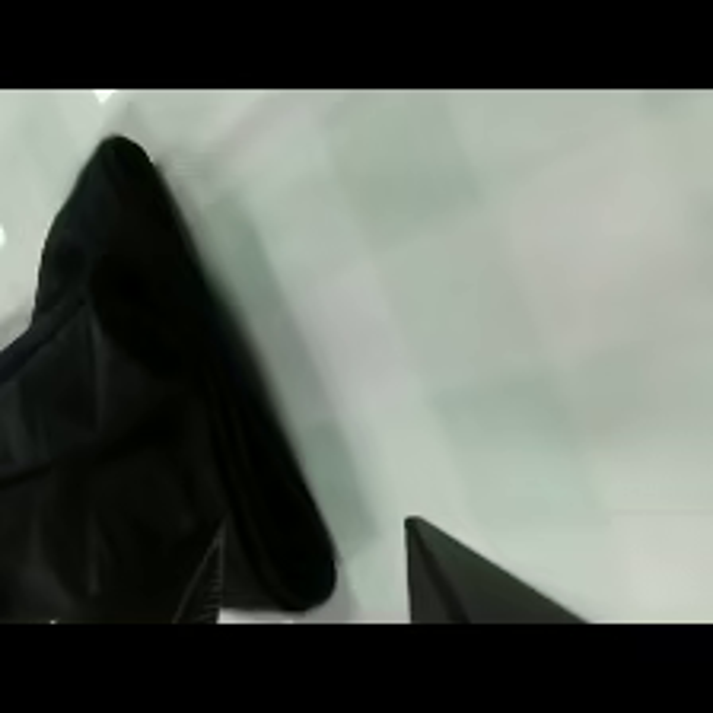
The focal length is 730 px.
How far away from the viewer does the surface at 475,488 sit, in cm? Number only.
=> 22.0
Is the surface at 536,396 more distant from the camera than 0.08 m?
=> yes
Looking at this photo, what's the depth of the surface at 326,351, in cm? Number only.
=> 24.6
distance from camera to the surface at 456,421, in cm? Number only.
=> 21.7
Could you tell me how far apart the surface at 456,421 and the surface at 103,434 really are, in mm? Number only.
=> 139
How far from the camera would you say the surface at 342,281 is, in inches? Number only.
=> 9.1
